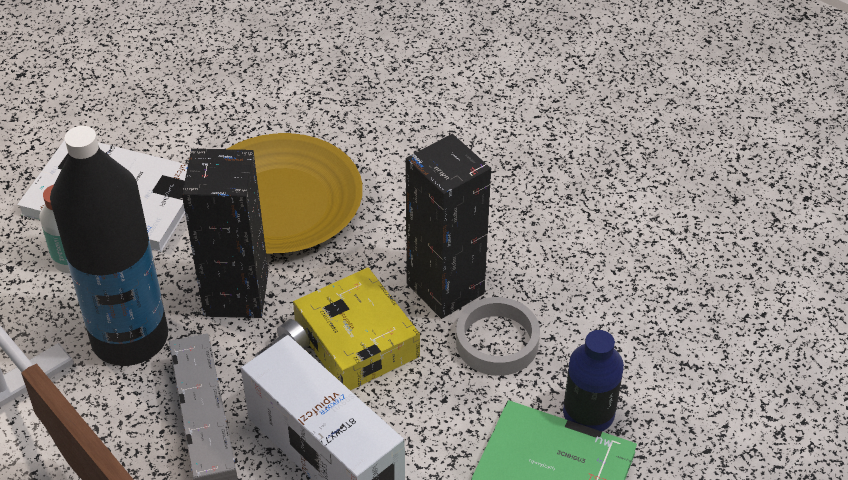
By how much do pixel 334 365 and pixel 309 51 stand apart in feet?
1.859

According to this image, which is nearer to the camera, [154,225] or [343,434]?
[343,434]

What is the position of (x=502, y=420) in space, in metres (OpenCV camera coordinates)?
(0.084, 0.193, 1.491)

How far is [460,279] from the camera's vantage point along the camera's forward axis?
1575mm

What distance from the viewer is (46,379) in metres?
1.328

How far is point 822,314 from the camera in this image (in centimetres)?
161.1

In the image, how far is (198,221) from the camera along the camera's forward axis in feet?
4.872

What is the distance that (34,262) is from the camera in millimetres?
1660

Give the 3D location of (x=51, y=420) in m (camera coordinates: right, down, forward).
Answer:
(-0.354, 0.171, 1.325)

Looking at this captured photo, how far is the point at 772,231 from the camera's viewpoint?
1.698 meters

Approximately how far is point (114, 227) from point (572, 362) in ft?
1.600

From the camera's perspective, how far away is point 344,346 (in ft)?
4.992

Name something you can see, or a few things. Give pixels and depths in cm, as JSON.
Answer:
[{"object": "box", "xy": [226, 232], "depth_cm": 149.6}]

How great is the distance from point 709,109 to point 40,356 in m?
0.907

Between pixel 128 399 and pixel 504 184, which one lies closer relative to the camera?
pixel 128 399

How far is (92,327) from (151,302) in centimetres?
7.2

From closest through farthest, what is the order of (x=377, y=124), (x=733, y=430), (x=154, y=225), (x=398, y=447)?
(x=398, y=447), (x=733, y=430), (x=154, y=225), (x=377, y=124)

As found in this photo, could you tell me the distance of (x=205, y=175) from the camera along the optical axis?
1473 millimetres
